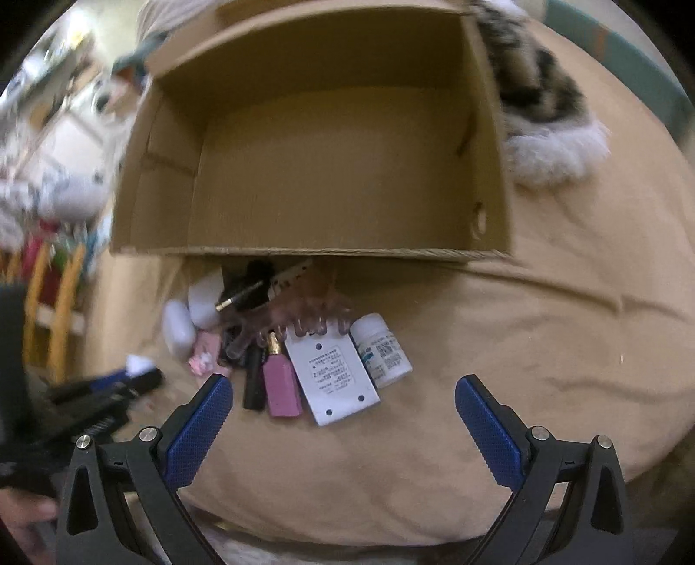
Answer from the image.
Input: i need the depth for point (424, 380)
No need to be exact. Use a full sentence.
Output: Point (424, 380) appears at a camera distance of 173mm.
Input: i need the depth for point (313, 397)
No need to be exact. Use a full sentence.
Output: Point (313, 397) appears at a camera distance of 167mm.
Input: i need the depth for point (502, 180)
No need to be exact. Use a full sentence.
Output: Point (502, 180) appears at a camera distance of 105mm.
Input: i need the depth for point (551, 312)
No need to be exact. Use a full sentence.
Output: Point (551, 312) appears at a camera distance of 167mm.
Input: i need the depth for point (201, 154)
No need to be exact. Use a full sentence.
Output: Point (201, 154) appears at a camera distance of 241mm.
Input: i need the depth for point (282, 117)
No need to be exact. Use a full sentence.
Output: Point (282, 117) appears at a camera distance of 219mm.
